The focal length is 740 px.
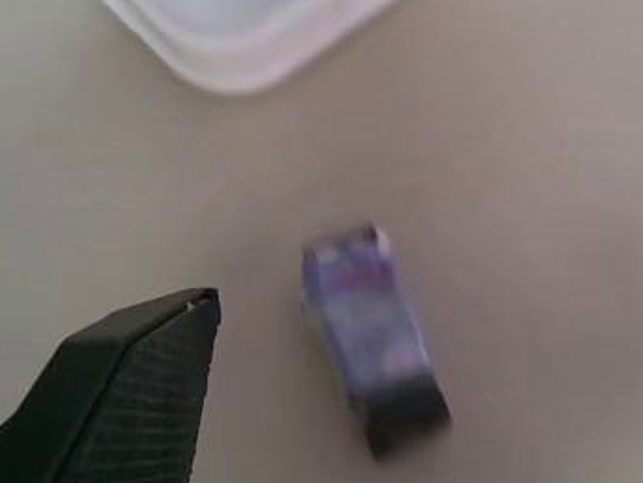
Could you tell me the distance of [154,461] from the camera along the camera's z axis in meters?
0.08

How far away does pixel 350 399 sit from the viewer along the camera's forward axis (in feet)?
0.48

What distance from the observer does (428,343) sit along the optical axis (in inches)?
6.00

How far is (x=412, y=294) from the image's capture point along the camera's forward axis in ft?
0.52

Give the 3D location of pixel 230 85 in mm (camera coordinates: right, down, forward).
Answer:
(-23, -40, 193)

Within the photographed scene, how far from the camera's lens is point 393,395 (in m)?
0.14

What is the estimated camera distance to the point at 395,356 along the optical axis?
0.478 feet

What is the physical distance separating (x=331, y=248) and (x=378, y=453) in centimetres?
4.4

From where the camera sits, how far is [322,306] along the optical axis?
15.2 centimetres

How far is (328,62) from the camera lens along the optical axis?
195 mm

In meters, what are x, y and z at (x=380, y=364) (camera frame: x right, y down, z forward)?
(0.012, 0.024, 0.145)

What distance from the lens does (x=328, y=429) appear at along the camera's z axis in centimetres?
14.7

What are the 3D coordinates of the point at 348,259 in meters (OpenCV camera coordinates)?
(0.006, 0.004, 0.156)
